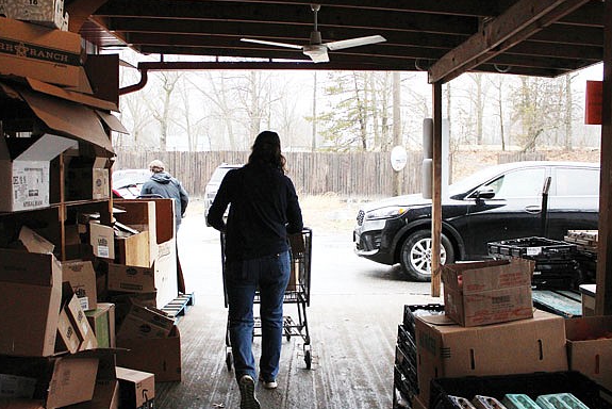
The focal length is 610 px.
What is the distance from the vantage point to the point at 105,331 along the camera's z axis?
152 inches

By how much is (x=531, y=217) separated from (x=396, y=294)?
2083mm

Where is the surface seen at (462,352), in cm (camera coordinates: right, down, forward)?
(66, 62, 256)

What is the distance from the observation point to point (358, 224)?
8.46m

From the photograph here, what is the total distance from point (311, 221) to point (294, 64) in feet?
27.0

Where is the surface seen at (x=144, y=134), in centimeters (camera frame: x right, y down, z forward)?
(-697, -300, 2605)

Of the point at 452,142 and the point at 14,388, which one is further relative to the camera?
the point at 452,142

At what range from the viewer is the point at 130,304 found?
4.38 m

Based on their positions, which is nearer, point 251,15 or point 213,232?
point 251,15

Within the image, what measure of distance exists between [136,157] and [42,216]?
14.9 m

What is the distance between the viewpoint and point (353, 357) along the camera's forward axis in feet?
16.1

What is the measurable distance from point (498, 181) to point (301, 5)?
3935mm

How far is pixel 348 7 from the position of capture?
556cm

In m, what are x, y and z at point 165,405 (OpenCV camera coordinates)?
(-0.90, 1.28, 3.87)

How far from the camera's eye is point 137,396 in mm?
3318

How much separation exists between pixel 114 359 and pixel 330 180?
14.5 metres

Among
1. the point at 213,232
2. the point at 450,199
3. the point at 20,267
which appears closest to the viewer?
the point at 20,267

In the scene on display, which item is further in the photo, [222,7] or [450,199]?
[450,199]

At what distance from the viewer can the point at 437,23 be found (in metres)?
5.65

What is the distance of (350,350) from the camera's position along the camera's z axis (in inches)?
200

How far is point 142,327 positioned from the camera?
168 inches

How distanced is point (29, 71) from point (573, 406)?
2.92m

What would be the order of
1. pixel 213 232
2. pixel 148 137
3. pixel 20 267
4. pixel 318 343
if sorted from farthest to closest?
1. pixel 148 137
2. pixel 213 232
3. pixel 318 343
4. pixel 20 267
